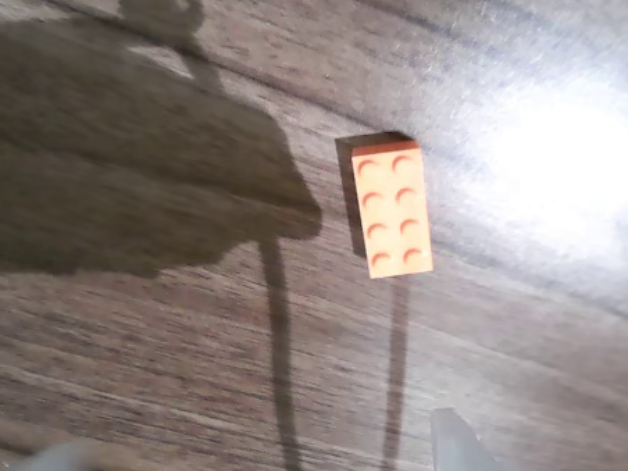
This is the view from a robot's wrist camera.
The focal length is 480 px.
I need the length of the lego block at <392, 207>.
35 millimetres.

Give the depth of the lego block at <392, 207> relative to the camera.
124 millimetres.

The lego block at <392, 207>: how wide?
17 millimetres.

